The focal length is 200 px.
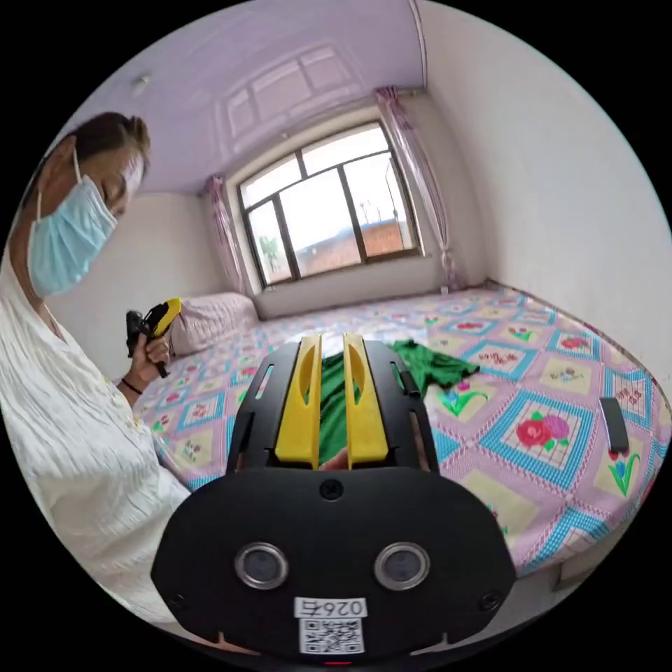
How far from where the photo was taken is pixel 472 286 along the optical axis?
1677mm

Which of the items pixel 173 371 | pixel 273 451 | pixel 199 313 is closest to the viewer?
pixel 273 451

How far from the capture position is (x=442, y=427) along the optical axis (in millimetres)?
419

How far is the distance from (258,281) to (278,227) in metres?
0.801

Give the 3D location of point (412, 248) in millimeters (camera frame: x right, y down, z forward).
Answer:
(836, -980, 1941)

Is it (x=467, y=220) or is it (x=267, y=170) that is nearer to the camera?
(x=467, y=220)

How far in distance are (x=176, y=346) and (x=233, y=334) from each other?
705 millimetres

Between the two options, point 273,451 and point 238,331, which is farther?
point 238,331

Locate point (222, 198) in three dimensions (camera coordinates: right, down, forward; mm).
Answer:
(-1628, -1993, 2116)

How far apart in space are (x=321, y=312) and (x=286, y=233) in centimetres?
123.3

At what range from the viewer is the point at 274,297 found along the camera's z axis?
238.8cm

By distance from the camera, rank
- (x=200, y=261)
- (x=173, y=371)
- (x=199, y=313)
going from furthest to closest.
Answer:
(x=200, y=261)
(x=199, y=313)
(x=173, y=371)

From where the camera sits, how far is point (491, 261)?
1444 mm

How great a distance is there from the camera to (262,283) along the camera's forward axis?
2.646 m

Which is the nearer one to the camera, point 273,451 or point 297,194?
point 273,451

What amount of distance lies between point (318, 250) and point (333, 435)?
2.293 meters

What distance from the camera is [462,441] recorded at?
0.360 m

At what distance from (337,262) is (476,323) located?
5.874 ft

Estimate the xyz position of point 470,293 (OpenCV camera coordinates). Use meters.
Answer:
(1.209, -0.402, 1.507)

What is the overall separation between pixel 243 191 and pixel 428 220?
99.88 inches

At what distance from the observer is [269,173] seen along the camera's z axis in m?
2.037

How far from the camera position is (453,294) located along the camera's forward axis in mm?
1619

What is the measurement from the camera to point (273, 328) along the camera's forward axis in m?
1.912
